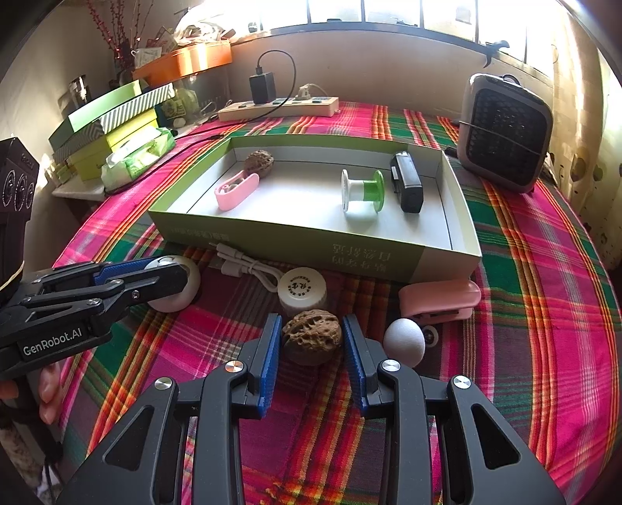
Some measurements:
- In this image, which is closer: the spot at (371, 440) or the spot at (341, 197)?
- the spot at (371, 440)
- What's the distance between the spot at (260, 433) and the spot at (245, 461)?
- 1.9 centimetres
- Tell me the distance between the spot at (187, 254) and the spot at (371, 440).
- 18.2 centimetres
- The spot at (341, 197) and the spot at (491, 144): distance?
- 19.6 centimetres
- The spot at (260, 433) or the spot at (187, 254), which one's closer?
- the spot at (260, 433)
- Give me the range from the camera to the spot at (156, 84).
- 39.3 centimetres
